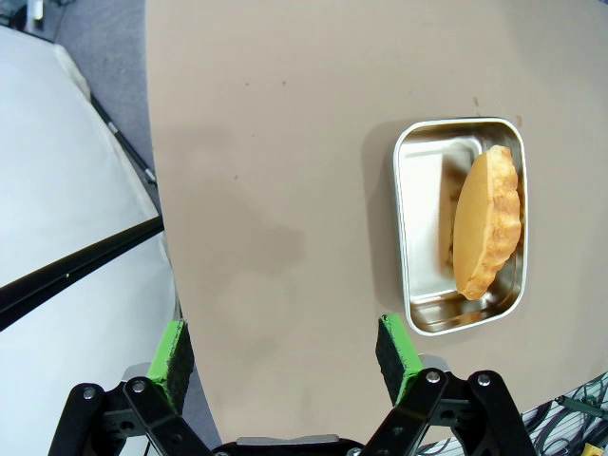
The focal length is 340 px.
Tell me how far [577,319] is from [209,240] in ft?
1.58

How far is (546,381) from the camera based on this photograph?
0.37 metres

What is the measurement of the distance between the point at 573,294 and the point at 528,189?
6.73 inches

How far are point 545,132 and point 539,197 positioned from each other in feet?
0.24

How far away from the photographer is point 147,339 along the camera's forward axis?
2.878 feet

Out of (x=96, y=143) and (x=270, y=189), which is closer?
(x=270, y=189)

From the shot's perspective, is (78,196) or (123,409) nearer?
(123,409)

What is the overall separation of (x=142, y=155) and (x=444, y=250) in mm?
1150

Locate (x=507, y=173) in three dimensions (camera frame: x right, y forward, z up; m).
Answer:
(0.169, 0.238, 0.050)

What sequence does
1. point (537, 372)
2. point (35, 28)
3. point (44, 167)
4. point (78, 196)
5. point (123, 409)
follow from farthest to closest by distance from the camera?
point (35, 28), point (78, 196), point (44, 167), point (537, 372), point (123, 409)

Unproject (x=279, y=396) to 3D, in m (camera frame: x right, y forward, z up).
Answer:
(-0.019, 0.361, -0.183)

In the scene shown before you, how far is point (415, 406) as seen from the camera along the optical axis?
0.09 metres

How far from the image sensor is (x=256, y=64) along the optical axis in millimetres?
286

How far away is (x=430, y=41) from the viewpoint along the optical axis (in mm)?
280

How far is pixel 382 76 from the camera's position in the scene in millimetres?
289

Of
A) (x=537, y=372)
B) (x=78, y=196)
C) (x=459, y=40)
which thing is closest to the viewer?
(x=459, y=40)

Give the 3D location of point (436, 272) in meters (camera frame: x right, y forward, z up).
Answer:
(0.141, 0.327, -0.037)

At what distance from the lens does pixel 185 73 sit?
287 mm

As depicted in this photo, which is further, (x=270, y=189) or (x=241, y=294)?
(x=241, y=294)

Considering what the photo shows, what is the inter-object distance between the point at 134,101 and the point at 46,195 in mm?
607

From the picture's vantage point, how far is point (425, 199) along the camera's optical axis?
0.31m

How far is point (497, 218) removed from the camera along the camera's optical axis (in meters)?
0.25
